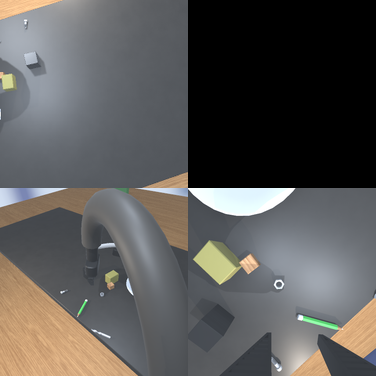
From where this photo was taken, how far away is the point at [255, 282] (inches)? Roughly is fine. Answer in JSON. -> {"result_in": 9}
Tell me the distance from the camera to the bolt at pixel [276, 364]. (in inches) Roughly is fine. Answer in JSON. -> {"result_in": 10}
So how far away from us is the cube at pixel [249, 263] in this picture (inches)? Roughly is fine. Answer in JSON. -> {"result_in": 7}
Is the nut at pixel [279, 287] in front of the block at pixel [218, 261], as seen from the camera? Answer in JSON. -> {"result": false}
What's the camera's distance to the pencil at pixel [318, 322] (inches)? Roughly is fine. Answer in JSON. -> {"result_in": 9}
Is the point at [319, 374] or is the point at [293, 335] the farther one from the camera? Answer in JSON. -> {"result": "point at [319, 374]"}
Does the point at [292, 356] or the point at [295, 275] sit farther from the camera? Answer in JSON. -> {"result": "point at [292, 356]"}
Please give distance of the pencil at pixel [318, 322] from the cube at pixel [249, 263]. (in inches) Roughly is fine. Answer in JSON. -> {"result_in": 7}
